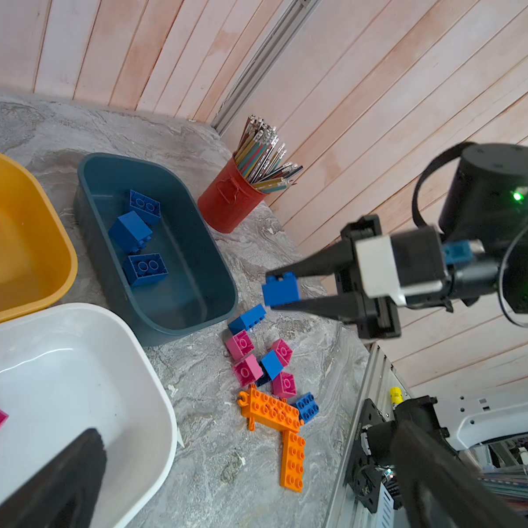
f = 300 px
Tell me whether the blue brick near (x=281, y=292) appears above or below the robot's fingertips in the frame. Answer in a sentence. The blue brick near (x=281, y=292) appears above the robot's fingertips in the frame.
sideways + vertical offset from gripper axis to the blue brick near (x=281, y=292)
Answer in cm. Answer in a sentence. To line the gripper up with the blue brick near (x=281, y=292) in its own frame, it should move 3.2 cm right and 4.6 cm down.
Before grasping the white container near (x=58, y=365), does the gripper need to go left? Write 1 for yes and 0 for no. 1
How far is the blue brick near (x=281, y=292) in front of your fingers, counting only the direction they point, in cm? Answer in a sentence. Depth-wise, along the approach, the blue brick near (x=281, y=292) lies in front of the fingers by 16.6 cm.
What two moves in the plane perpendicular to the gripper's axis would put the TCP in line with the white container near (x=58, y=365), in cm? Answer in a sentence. In the gripper's own frame, pointing the fingers straight at the white container near (x=58, y=365) calls for a shift of 17.9 cm left and 11.5 cm down.
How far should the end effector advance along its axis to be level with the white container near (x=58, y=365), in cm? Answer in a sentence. The white container near (x=58, y=365) lies ahead of the gripper tips, along the gripper axis, by 15.6 cm.
